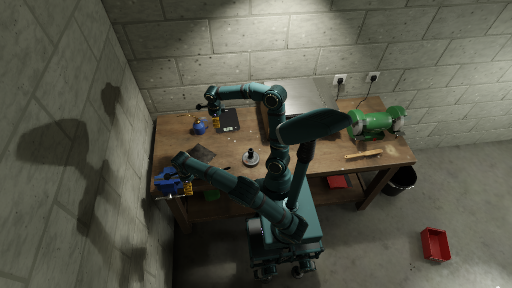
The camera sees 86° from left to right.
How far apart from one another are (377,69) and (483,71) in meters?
0.91

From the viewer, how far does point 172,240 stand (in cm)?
227.5

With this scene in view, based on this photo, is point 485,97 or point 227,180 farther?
point 485,97

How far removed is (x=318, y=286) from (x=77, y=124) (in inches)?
78.17

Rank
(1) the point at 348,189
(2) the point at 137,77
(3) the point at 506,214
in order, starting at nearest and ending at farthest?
(2) the point at 137,77 → (1) the point at 348,189 → (3) the point at 506,214

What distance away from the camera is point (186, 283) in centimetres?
212.0

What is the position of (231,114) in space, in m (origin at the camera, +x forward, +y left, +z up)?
(1.975, 0.177, 0.213)

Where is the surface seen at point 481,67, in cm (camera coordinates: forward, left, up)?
(207.0, -170.4, 57.8)

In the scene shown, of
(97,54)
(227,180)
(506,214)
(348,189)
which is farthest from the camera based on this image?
(506,214)

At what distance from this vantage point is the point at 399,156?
71.04 inches

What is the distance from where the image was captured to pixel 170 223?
89.08 inches

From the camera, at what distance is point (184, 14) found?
1.44 m

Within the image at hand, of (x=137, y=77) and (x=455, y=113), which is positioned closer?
(x=137, y=77)

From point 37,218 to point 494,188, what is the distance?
351.1cm

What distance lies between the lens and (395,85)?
2094 millimetres

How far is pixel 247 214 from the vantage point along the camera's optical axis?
2.26m

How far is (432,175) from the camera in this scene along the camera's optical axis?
274.9cm

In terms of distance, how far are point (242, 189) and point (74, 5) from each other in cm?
96.9

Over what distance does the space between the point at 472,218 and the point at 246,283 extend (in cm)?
210.9

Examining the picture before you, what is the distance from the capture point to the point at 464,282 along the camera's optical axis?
7.098ft

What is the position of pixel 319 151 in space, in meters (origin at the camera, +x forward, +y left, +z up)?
(1.816, -0.421, -0.050)

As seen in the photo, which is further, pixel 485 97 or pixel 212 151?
pixel 485 97

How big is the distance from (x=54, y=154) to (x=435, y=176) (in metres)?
3.09
